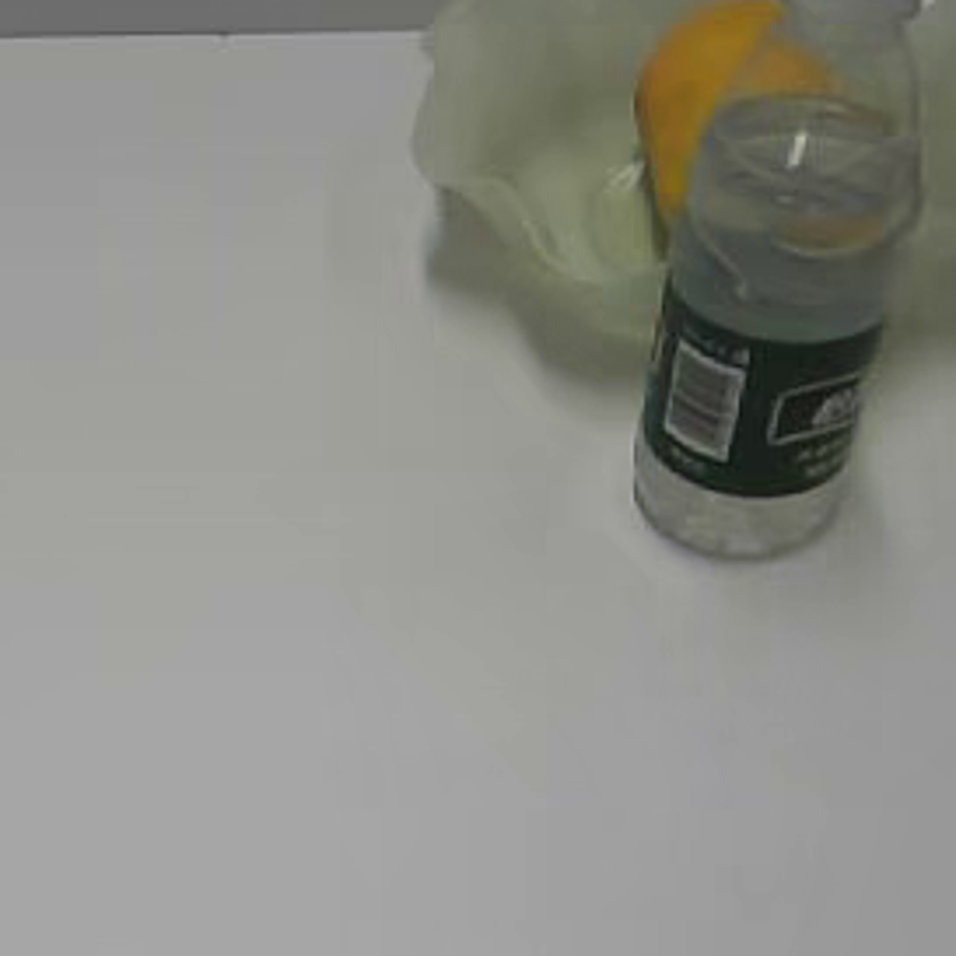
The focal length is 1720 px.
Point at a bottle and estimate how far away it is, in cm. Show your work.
Location: (800, 211)
Edges: (689, 198), (899, 254)
Apparent size = √((899 - 689)² + (254 - 198)²) = 217 px
Actual size ≈ 5.2 cm
Distance = focal length × actual size / apparent size = 1720 × 5.2 / 217 = 41.2 cm
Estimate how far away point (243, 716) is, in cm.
44.8
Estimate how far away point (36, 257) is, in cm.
58.8
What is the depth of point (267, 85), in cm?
66.1
